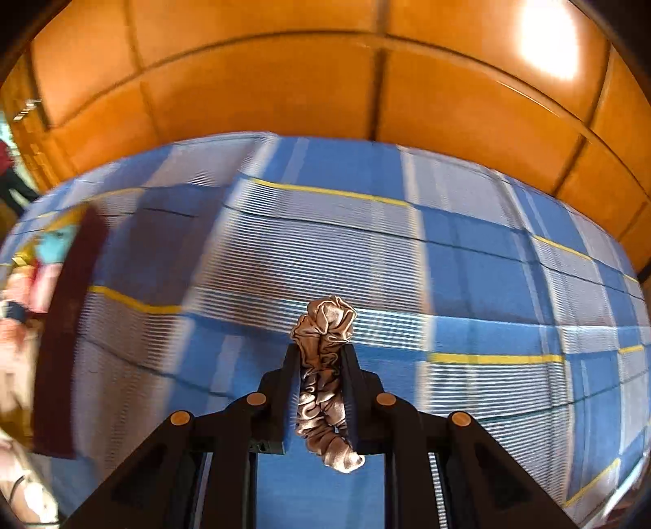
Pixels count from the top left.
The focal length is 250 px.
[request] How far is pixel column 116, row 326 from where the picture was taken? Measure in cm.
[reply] About 15.8 cm.
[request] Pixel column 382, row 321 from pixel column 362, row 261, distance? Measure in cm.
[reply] About 5.2 cm.
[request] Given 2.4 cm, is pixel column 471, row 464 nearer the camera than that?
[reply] No.
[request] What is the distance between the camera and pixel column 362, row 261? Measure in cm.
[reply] About 19.4 cm.
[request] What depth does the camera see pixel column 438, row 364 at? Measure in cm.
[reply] About 15.0 cm.
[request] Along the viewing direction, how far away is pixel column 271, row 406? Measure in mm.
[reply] About 75 mm.
